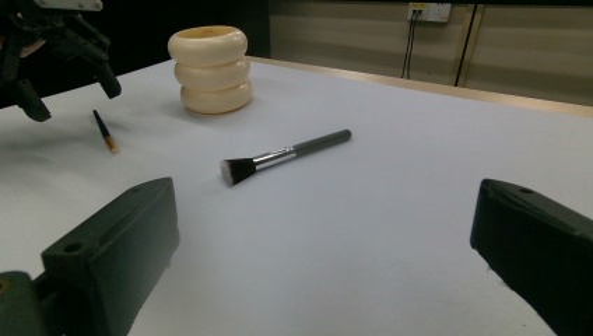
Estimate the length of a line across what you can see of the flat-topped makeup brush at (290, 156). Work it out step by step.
True size ~ 11.6 cm
Endpoints: (223, 174), (329, 146)
Size in pixels = sqrt((329 - 223)**2 + (174 - 146)**2) = 110 px
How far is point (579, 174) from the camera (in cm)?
27.2
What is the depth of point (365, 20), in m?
1.450
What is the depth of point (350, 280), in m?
0.195
